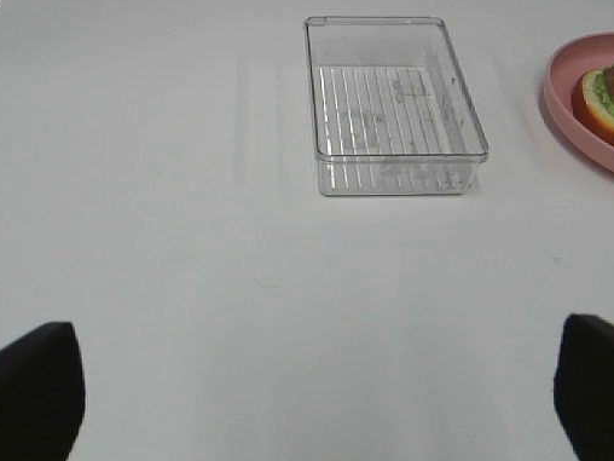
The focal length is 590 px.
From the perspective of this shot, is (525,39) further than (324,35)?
Yes

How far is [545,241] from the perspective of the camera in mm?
452

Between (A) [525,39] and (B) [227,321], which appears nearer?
(B) [227,321]

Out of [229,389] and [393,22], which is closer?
[229,389]

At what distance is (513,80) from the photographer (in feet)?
1.893

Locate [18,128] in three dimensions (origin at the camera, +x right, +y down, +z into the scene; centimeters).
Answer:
(-24.0, -8.5, 50.3)

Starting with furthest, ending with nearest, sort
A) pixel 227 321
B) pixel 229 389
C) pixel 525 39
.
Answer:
pixel 525 39 > pixel 227 321 > pixel 229 389

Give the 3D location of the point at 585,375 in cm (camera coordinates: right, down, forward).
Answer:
(5.1, 2.7, 11.1)

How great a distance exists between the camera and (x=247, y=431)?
35.4 centimetres

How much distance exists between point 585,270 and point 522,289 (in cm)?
5.4

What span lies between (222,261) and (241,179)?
0.081m

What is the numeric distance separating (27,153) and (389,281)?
0.307 meters

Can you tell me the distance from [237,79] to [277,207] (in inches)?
6.41

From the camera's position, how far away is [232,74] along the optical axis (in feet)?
1.843

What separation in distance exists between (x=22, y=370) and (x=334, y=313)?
314 mm

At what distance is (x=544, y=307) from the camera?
415 millimetres

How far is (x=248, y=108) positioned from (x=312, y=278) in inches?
7.51

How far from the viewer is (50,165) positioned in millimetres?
479

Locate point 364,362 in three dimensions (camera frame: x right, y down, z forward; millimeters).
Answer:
(37, 84, 383)

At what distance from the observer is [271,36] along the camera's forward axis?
1.977ft

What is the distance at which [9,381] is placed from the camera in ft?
0.316

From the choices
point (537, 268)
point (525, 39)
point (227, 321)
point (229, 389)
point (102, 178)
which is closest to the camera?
point (229, 389)

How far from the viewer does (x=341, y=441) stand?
13.87 inches
